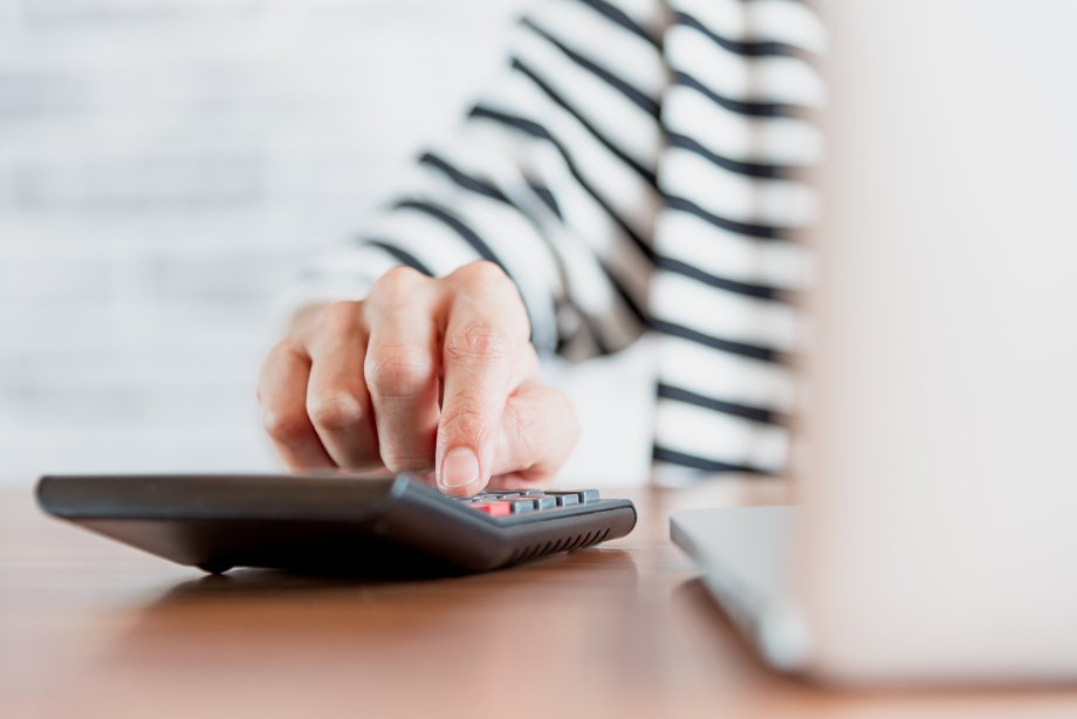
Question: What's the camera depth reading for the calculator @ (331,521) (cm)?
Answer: about 35.4 cm

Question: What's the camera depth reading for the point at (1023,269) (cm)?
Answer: about 27.4 cm

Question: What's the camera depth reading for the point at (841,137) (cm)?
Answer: about 27.2 cm

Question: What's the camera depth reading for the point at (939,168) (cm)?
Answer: about 27.2 cm

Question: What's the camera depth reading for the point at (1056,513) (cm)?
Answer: about 27.5 cm

